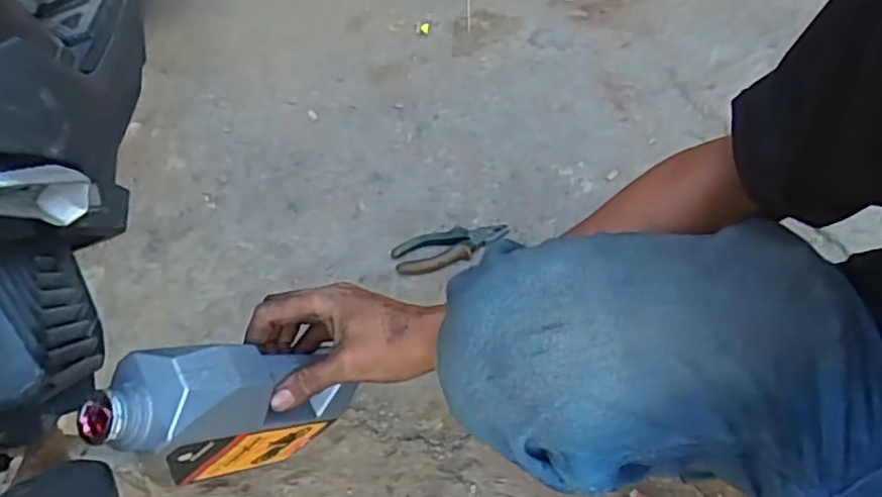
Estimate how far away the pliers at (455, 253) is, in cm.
85.9
